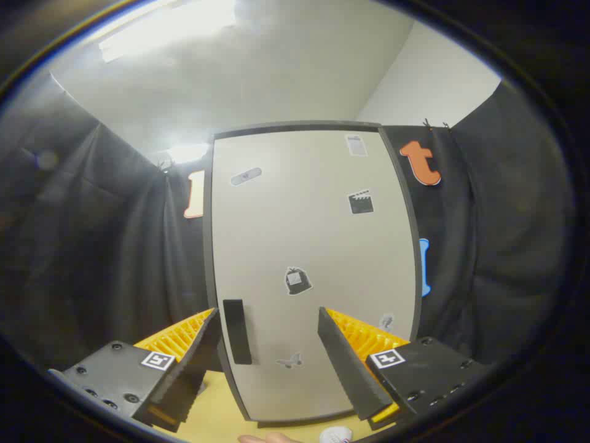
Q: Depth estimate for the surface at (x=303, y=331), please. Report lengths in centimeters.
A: 28.2
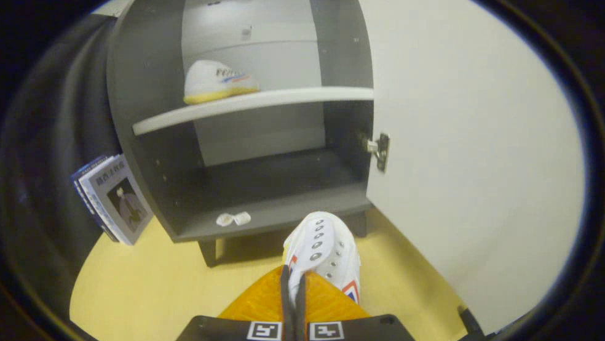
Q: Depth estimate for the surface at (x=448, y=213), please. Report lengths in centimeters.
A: 17.1
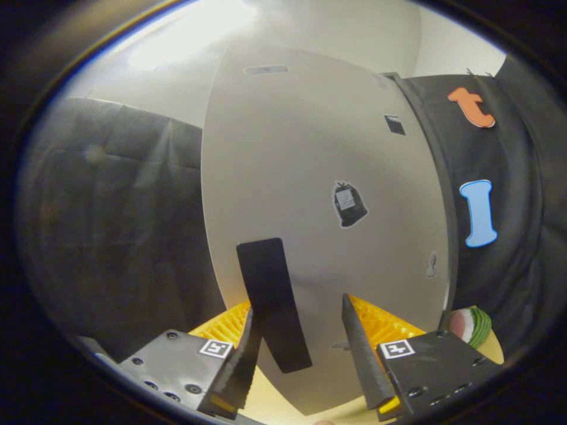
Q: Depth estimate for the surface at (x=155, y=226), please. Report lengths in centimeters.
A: 66.1
